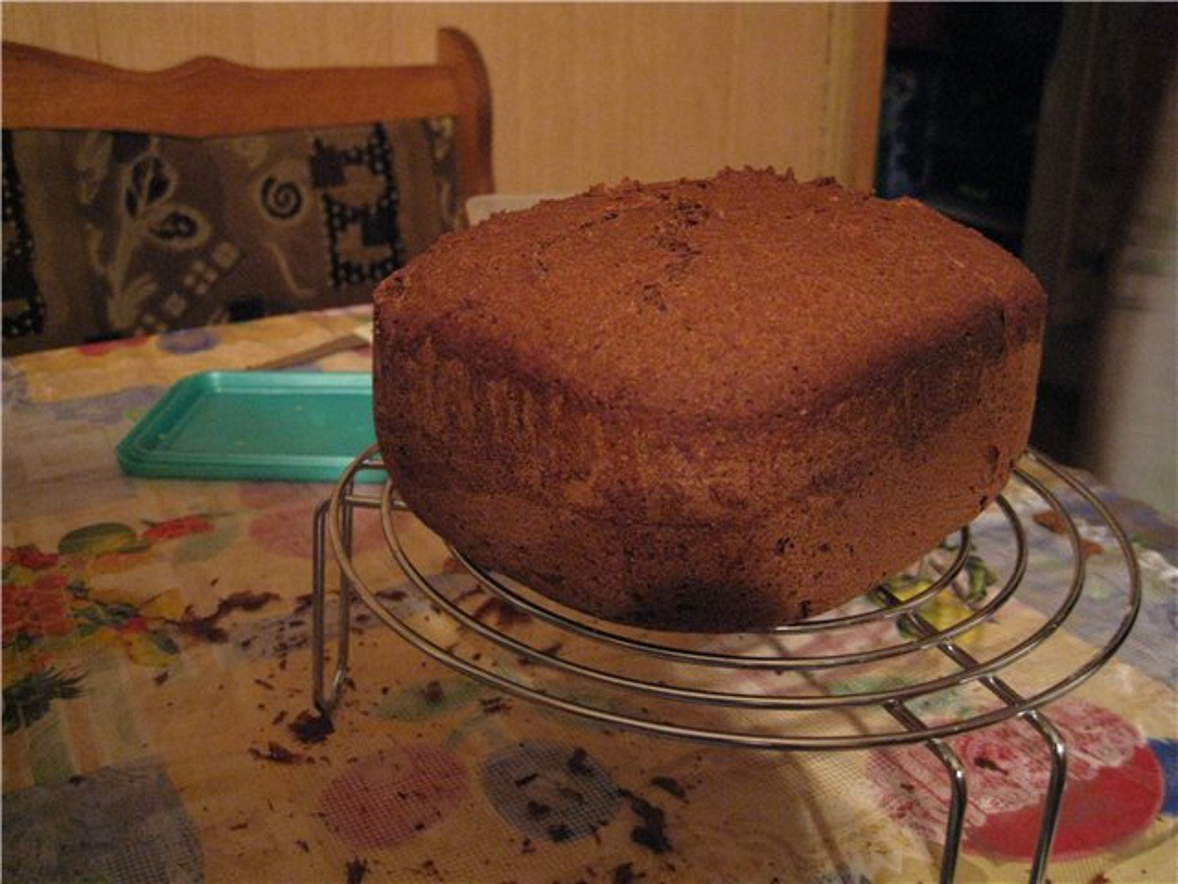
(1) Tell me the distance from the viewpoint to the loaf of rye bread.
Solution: 36.7 cm.
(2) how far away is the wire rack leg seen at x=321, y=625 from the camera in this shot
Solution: 46.3 cm.
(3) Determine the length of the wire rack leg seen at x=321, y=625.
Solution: 6.3 cm.
